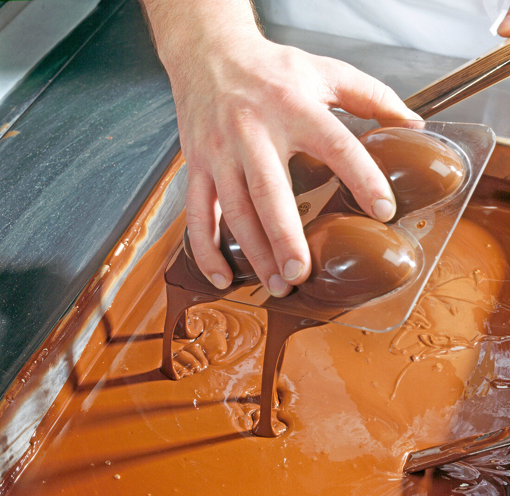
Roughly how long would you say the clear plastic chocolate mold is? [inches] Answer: 8.3
